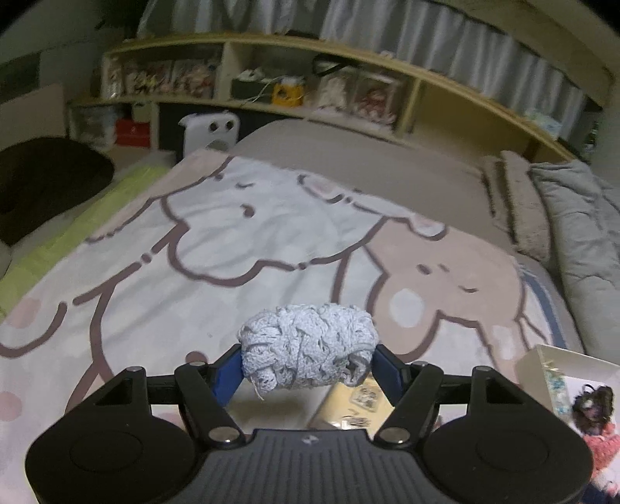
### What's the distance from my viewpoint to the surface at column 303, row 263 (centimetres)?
approx. 36.2 centimetres

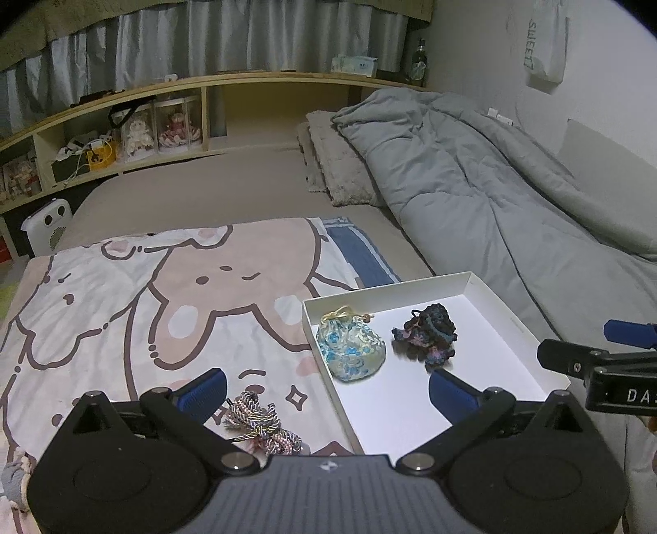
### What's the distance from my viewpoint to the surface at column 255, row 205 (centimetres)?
approx. 74.0 centimetres

